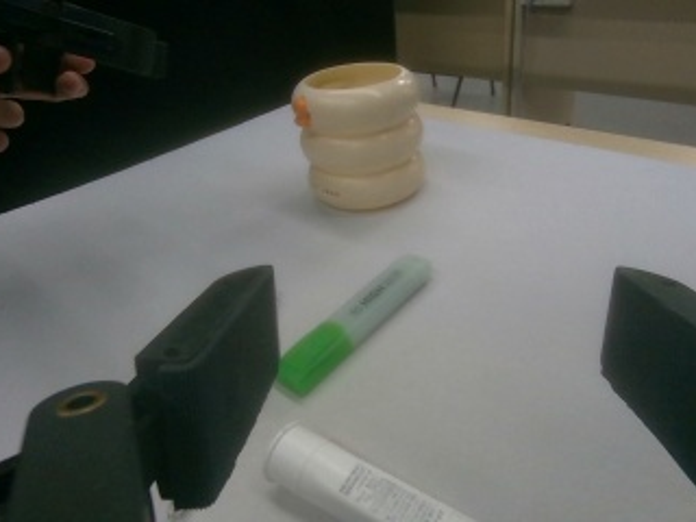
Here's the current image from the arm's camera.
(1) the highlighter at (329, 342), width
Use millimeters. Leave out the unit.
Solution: 23
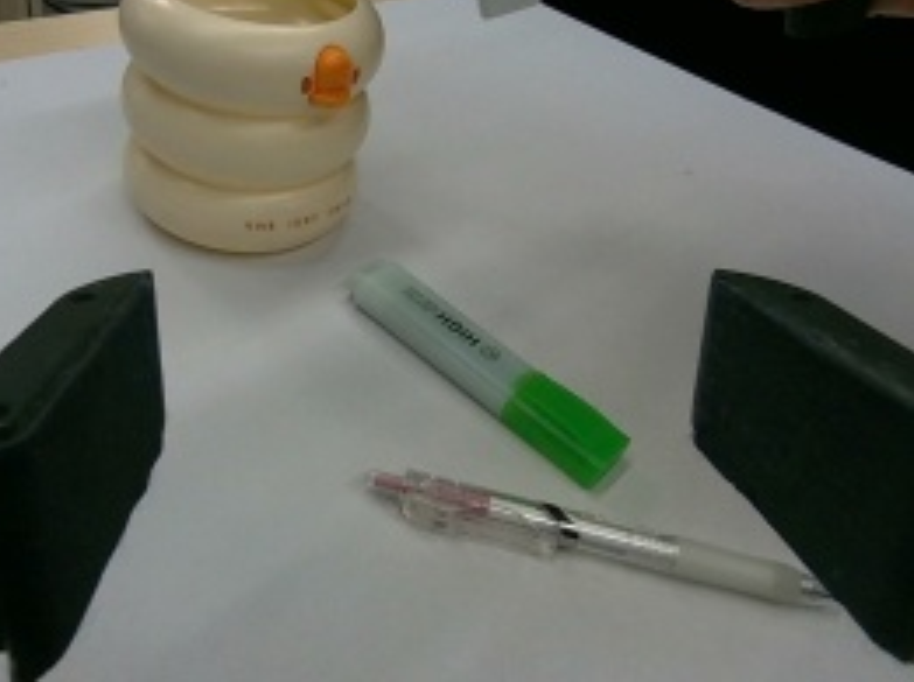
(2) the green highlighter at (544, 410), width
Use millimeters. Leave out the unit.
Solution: 22
